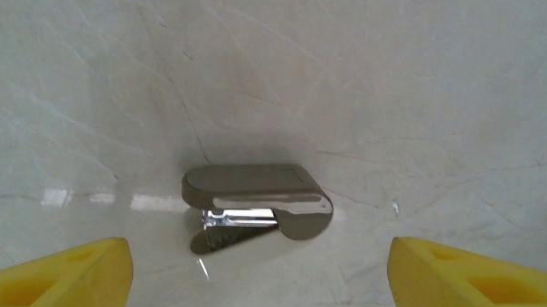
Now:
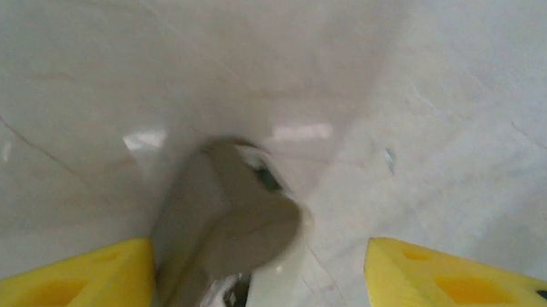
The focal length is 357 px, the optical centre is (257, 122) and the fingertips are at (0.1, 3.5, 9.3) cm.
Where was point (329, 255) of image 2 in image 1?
[351, 273]
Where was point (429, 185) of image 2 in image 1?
[422, 232]
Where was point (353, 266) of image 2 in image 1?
[367, 286]
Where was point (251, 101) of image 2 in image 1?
[317, 155]
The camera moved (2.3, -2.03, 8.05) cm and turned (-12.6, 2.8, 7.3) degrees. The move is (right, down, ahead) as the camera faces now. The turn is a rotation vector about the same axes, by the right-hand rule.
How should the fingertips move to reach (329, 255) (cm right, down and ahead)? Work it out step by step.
In image 1: (351, 273)
Lens distortion: small
Without the rotation = (351, 273) rotated by (12.6, -2.8, -7.3) degrees = (340, 175)
Disparity in y = 175 - 255 = -80 px
Pixels from centre = 175 - 122 = 53 px
Depth = (focal length * move down - pixels from centre * move ahead) / disparity = (357 * (-2.03) - 53 * 8.05) / (-80) = (-724.71 - 426.65) / (-80) = -1151.36 / (-80) = 14.4 cm
Right of the camera = (x - centre x) * depth / focal length = (329 - 257) * 14.4 / 357 = 2.9 cm
Down from the camera = (y - centre y) * depth / focal length = (255 - 122) * 14.4 / 357 = 5.4 cm
From the fingertips = (right, down, depth) - fingertips = (2.9, 5.4, 14.4) - (0.1, 3.5, 9.3) = (2.8, 1.9, 5.1) cm
If I closed now, would that point be between the fingertips? no
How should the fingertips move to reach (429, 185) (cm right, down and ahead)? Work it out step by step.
In image 1: (422, 232)
Lens distortion: small
Without the rotation = (422, 232) rotated by (12.6, -2.8, -7.3) degrees = (403, 130)
Disparity in y = 130 - 185 = -55 px
Pixels from centre = 130 - 122 = 8 px
Depth = (focal length * move down - pixels from centre * move ahead) / disparity = (357 * (-2.03) - 8 * 8.05) / (-55) = (-724.71 - 64.4) / (-55) = -789.11 / (-55) = 14.3 cm
Right of the camera = (x - centre x) * depth / focal length = (429 - 257) * 14.3 / 357 = 6.9 cm
Down from the camera = (y - centre y) * depth / focal length = (185 - 122) * 14.3 / 357 = 2.5 cm
From the fingertips = (right, down, depth) - fingertips = (6.9, 2.5, 14.3) - (0.1, 3.5, 9.3) = (6.8, -1.0, 5.0) cm
If I closed now, would that point be between the fingertips? no
